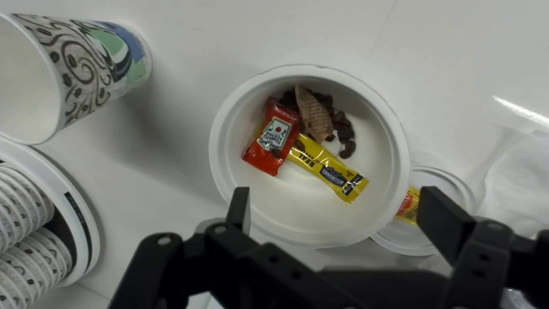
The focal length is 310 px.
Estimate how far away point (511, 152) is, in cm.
23.7
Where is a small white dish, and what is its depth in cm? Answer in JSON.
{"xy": [450, 180], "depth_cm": 25.2}
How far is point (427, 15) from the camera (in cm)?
21.6
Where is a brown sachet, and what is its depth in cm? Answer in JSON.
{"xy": [314, 114], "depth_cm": 24.0}
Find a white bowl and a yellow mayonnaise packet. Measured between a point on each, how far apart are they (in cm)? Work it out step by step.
White bowl: pixel (308, 238), depth ~ 25.5 cm
Yellow mayonnaise packet: pixel (330, 169), depth ~ 25.8 cm
Offset across the image ~ 5.9 cm
Depth offset = 25.8 - 25.5 = 0.3 cm
Straight-line distance = sqrt(offset across the image**2 + depth offset**2) = sqrt(5.9**2 + 0.3**2) = 5.9 cm
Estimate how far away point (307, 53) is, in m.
0.25
